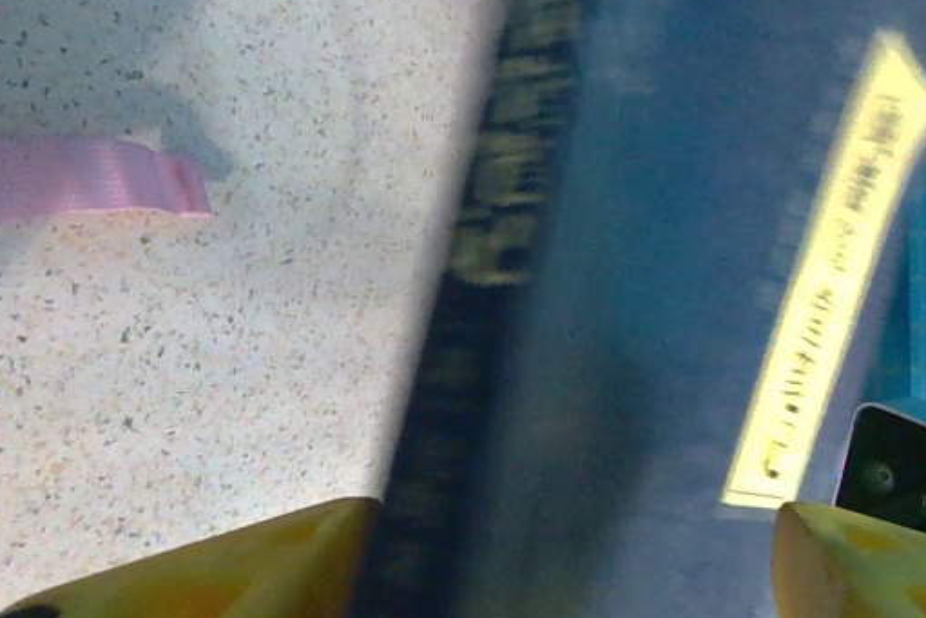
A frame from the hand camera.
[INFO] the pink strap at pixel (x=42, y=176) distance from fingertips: 22.6 cm
